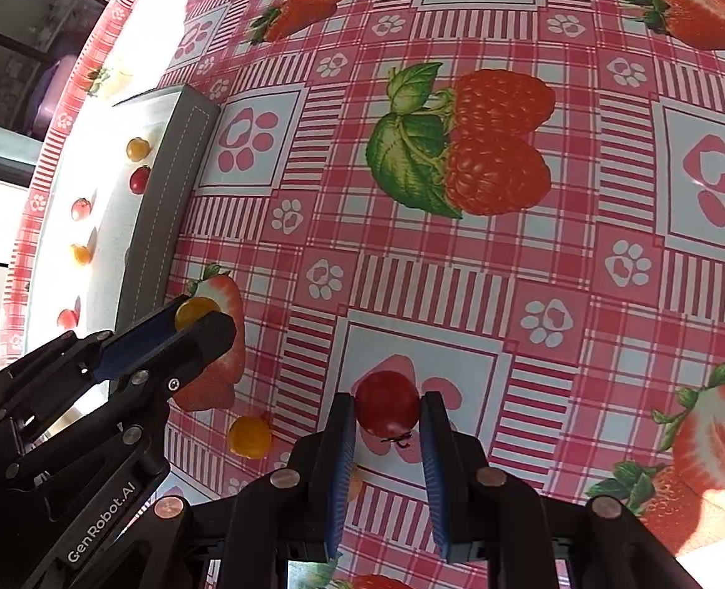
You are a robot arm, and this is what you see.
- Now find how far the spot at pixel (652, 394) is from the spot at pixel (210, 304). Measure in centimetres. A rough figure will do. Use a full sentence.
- The distance of the spot at pixel (210, 304) from the spot at pixel (652, 394) is about 19 centimeters.
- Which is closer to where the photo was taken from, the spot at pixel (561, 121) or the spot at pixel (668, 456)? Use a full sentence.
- Of the spot at pixel (561, 121) and the spot at pixel (668, 456), the one in front from the camera's view is the spot at pixel (668, 456).
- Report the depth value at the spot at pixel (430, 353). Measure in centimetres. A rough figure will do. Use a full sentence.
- Along the camera's viewing axis, the spot at pixel (430, 353) is 15 centimeters out.
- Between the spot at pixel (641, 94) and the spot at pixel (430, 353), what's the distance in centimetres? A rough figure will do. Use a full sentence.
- The vector from the spot at pixel (641, 94) to the spot at pixel (430, 353) has a length of 15 centimeters.
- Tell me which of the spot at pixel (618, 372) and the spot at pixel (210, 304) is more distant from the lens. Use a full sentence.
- Between the spot at pixel (210, 304) and the spot at pixel (618, 372), the one that lies farther from the camera is the spot at pixel (210, 304).
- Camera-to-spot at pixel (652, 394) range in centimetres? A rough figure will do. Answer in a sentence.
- The camera's distance to the spot at pixel (652, 394) comes out to 11 centimeters.
